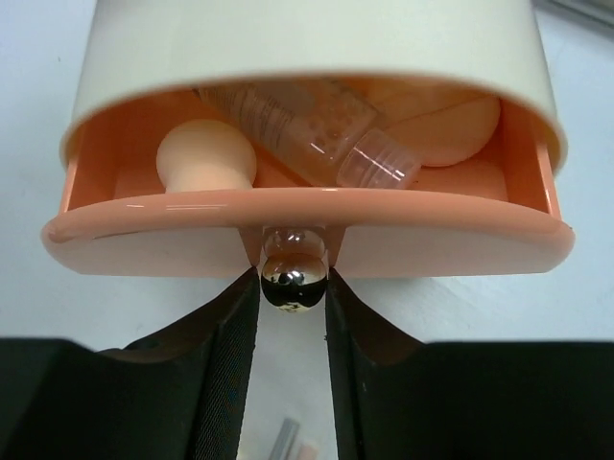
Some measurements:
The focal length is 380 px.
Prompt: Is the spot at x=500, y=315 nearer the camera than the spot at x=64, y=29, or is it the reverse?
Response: The closer one is the spot at x=500, y=315.

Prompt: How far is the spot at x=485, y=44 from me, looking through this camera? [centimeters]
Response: It's about 11.0 centimetres away.

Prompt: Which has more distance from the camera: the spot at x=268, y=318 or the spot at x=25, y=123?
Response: Probably the spot at x=25, y=123.

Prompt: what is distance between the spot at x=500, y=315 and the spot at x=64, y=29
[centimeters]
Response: 56.2 centimetres or so.

